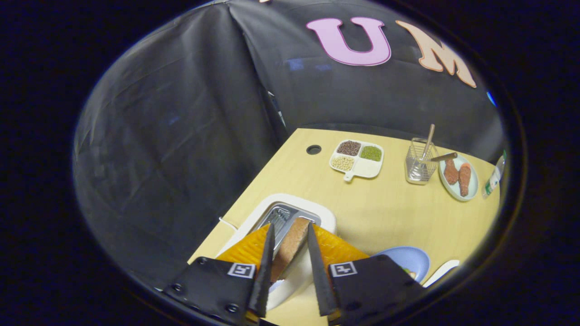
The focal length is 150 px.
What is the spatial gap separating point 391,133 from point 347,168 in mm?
361

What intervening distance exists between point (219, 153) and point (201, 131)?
0.438 ft

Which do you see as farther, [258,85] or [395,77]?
[258,85]

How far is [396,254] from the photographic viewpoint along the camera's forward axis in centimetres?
19.1

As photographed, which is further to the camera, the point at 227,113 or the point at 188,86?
the point at 227,113

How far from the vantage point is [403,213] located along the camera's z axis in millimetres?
270

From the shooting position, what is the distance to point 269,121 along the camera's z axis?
2.345 ft

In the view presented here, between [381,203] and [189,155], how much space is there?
643 mm

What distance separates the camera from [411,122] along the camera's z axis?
17.59 inches

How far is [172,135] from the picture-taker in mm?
387

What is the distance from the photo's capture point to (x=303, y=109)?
2.073 ft

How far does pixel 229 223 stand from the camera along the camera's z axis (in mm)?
373

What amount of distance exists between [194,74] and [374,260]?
0.711m

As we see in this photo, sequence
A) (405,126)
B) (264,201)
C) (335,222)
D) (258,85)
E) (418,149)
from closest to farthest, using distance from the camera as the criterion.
1. (335,222)
2. (264,201)
3. (418,149)
4. (405,126)
5. (258,85)

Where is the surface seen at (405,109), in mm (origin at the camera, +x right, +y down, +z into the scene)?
(451, -276, 427)

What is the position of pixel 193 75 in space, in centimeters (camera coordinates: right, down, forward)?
(-38.6, -41.4, 35.6)

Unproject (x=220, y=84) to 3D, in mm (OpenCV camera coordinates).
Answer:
(-300, -396, 464)

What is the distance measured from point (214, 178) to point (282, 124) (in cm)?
44.7

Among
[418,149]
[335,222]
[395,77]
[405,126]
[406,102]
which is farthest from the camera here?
[405,126]

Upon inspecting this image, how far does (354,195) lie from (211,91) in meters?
0.652

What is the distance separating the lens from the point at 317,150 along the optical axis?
51.5 centimetres

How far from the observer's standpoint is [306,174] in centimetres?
44.3

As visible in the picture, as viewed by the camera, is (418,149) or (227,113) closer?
(418,149)
